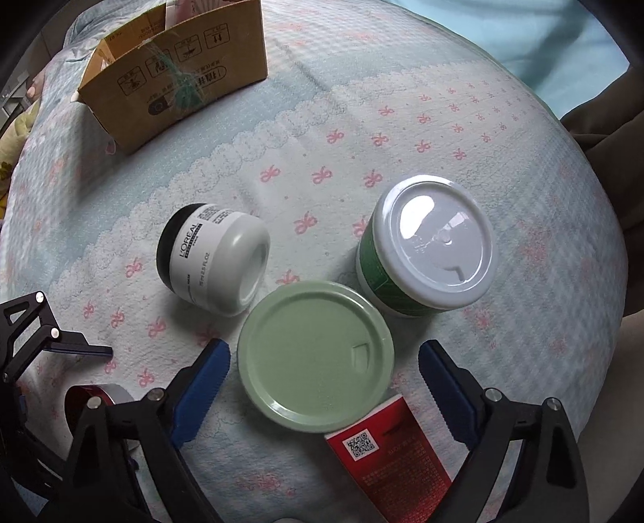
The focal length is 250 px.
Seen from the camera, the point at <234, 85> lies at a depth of 176 mm.
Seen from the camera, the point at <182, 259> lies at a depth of 95 mm.
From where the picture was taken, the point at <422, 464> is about 86 mm away.
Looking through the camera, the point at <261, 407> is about 91 mm away.
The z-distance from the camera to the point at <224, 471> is 108 mm.
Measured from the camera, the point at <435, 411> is 124 mm away.
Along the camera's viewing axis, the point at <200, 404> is 76 mm out.
